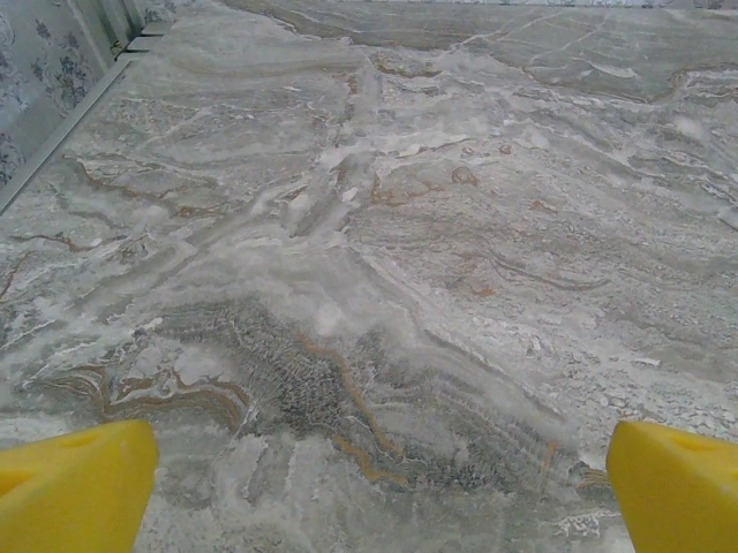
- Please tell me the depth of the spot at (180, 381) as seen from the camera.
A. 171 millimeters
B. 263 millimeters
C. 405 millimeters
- A
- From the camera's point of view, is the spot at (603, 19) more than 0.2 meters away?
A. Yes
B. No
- A
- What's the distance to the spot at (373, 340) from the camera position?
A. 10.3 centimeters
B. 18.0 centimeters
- B
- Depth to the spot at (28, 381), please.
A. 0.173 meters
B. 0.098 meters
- A
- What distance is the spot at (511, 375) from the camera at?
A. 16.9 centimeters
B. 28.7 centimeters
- A
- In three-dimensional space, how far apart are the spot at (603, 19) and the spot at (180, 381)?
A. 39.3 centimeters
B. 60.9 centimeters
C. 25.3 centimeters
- A
